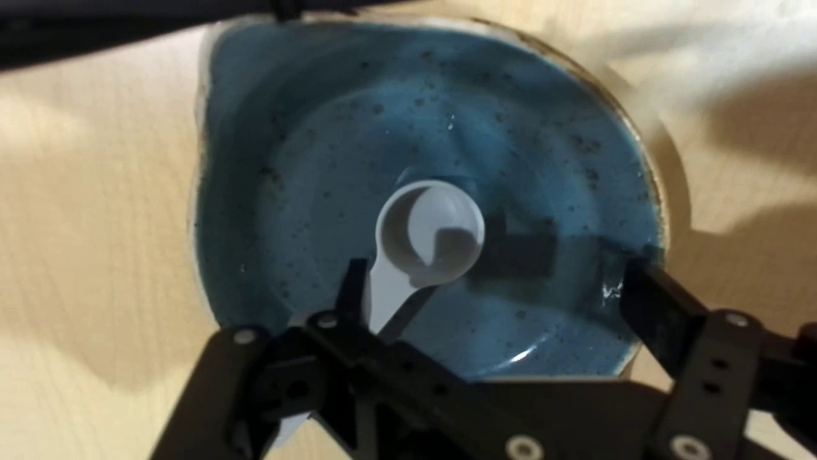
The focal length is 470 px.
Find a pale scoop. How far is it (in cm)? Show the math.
Location: (431, 233)
Opposite edges: (381, 209), (436, 286)
Span in the image = √((436 - 381)² + (286 - 209)²) = 95 px
Actual span ≈ 3.9 cm
Depth = focal length × actual span / span in the image = 470 × 3.9 / 95 = 19.3 cm
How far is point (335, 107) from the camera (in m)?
0.186
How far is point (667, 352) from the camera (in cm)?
13.3
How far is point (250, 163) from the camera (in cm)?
18.8
